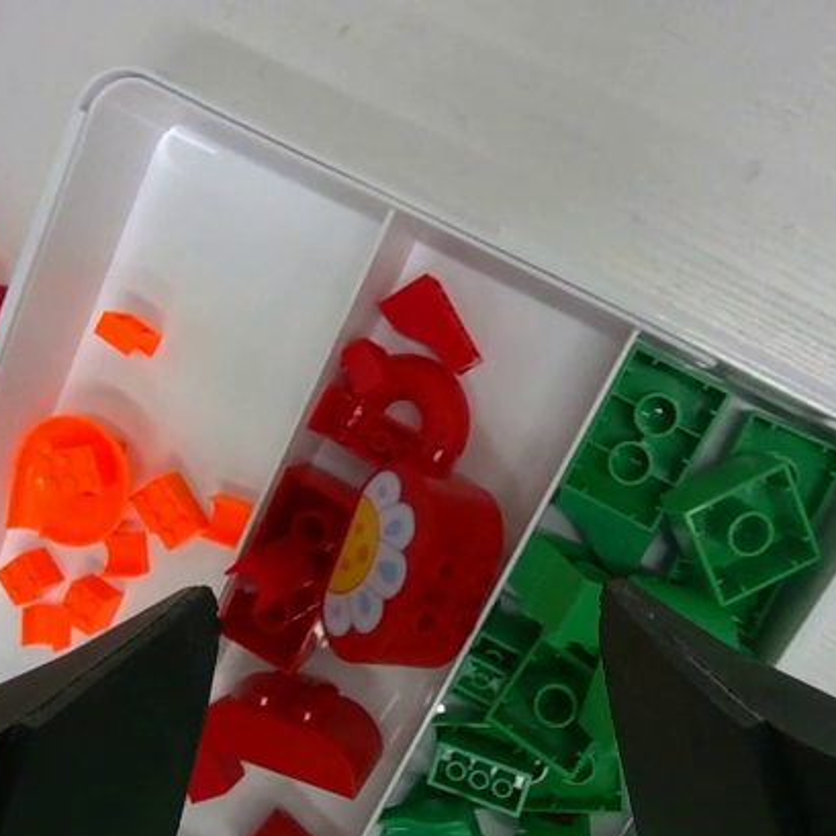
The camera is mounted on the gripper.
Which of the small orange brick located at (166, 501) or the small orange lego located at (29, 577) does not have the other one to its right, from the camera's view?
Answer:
The small orange brick
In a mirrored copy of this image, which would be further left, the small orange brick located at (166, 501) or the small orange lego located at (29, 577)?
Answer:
The small orange brick
